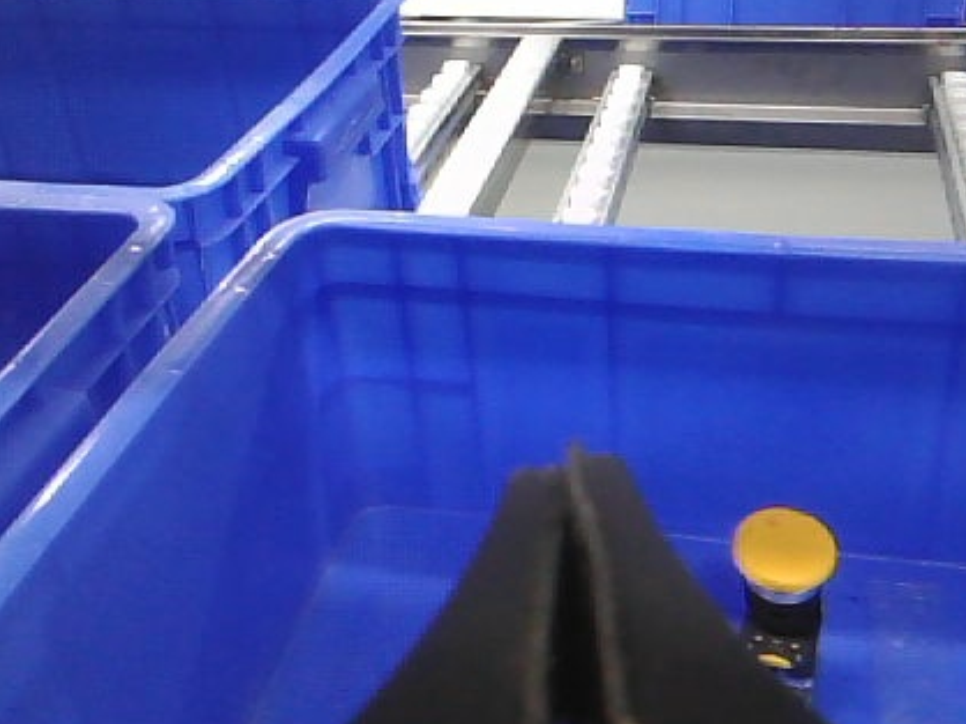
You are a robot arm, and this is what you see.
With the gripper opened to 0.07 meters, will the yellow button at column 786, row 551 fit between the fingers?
yes
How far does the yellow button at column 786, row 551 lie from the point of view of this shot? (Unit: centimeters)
42.6 centimeters
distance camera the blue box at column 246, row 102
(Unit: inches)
33.1 inches
